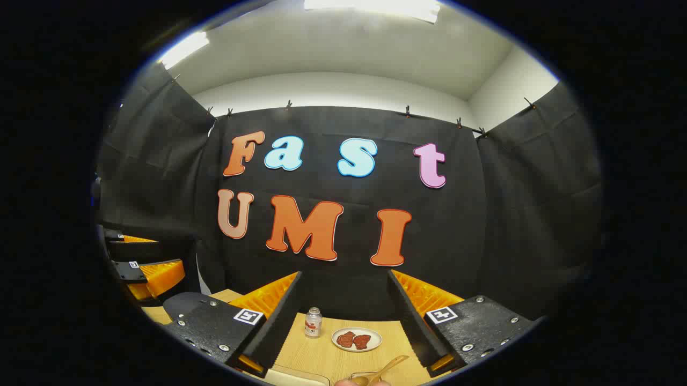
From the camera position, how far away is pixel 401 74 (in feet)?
5.057

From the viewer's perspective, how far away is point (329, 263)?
2.403 ft

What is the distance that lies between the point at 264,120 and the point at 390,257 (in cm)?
113.9

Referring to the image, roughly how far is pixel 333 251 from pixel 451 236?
1.905 feet

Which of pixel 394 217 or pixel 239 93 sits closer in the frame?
pixel 394 217

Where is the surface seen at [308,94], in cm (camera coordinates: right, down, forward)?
(-39.0, -120.1, 147.0)

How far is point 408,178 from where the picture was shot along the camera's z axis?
0.796 meters

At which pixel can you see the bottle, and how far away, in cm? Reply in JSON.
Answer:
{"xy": [313, 322], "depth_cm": 44.6}

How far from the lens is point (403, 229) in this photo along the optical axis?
0.744 meters

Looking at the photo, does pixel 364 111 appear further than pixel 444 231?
Yes

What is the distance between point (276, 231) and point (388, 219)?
53.7cm

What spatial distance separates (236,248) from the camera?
74.5cm

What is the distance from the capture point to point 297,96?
57.55 inches

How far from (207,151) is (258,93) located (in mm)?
1092

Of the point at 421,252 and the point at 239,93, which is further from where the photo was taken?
the point at 239,93

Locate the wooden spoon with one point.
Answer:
(384, 370)

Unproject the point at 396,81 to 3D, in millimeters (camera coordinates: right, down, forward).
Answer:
(615, -1587, 1578)

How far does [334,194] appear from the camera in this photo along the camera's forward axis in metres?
0.798

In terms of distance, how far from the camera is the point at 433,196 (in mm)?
768
